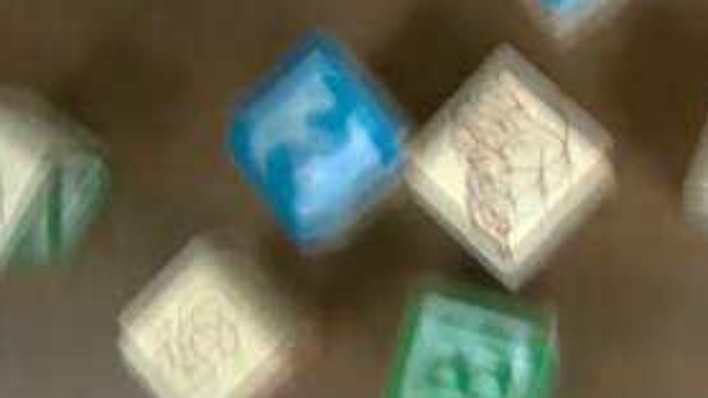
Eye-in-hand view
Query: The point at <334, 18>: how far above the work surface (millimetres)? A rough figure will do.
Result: 0
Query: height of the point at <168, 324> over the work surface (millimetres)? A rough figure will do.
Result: 29
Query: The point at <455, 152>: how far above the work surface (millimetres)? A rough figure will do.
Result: 32
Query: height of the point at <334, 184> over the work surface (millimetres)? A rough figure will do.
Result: 31
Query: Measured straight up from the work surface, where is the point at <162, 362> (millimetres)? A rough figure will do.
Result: 30
